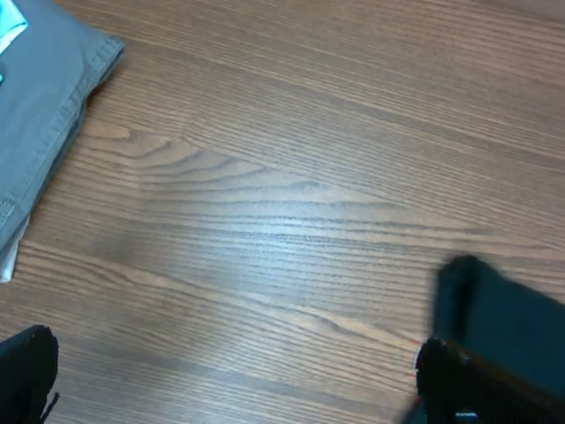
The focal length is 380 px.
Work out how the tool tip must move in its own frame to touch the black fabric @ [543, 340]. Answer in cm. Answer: 30.1 cm right / 20.7 cm down / 21.2 cm forward.
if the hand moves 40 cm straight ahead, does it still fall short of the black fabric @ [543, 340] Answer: No.
